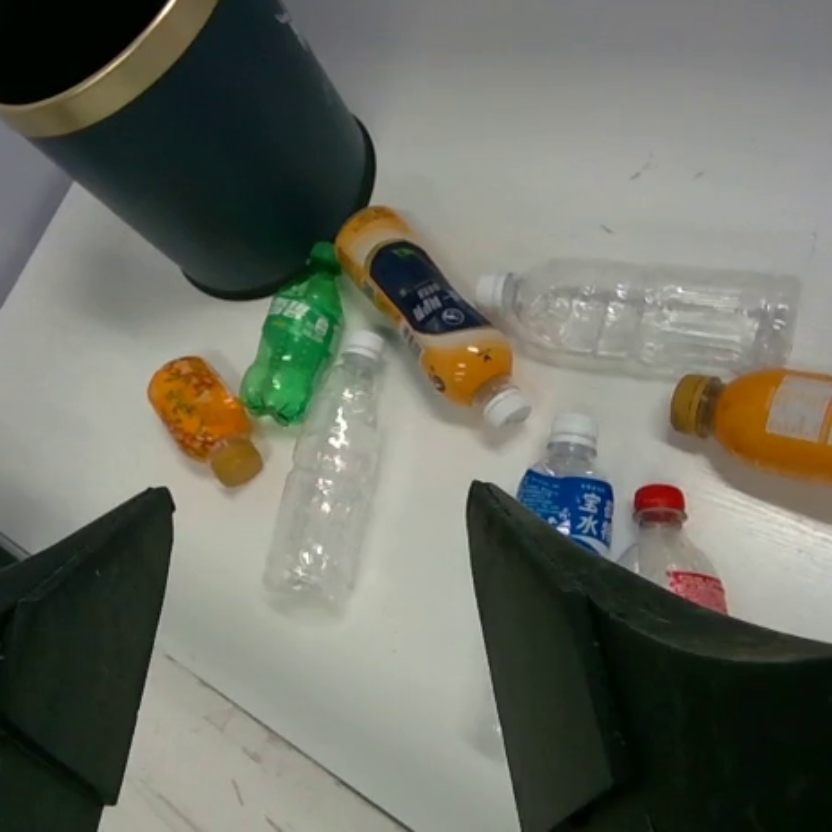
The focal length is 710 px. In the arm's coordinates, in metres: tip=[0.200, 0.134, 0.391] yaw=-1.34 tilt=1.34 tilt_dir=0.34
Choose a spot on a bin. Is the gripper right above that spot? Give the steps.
Bin: pixel (217, 151)
Where the gripper would land: (579, 661)
Error right in the picture ≈ -0.180 m
Error up in the picture ≈ 0.345 m
Picture right, in the arm's axes = (cos(yaw), sin(yaw)) = (cos(-1.34), sin(-1.34)) = (0.229, -0.973)
Picture up, in the arm's axes = (-sin(yaw), cos(yaw)) = (0.973, 0.229)
Move = error right * picture right + error up * picture up = -0.180 * (0.229, -0.973) + 0.345 * (0.973, 0.229) = (0.294, 0.254) m
Goal = tip + move = (0.200, 0.134) + (0.294, 0.254) = (0.494, 0.388) m
Distance to move = sqrt(0.294^2 + 0.254^2) = 0.389 m
Lined up (within 0.02 m)? 0.389 >= 0.02, so no
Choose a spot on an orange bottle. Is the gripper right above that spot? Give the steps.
Orange bottle: pixel (798, 425)
Where the gripper would land: (579, 661)
Error right in the picture ≈ 0.144 m
Error up in the picture ≈ 0.109 m
Picture right, in the arm's axes = (cos(yaw), sin(yaw)) = (cos(-1.34), sin(-1.34)) = (0.229, -0.973)
Picture up, in the arm's axes = (-sin(yaw), cos(yaw)) = (0.973, 0.229)
Move = error right * picture right + error up * picture up = 0.144 * (0.229, -0.973) + 0.109 * (0.973, 0.229) = (0.139, -0.115) m
Goal = tip + move = (0.200, 0.134) + (0.139, -0.115) = (0.339, 0.019) m
Distance to move = sqrt(0.139^2 + (-0.115)^2) = 0.180 m
Lined up (within 0.02 m)? 0.180 >= 0.02, so no
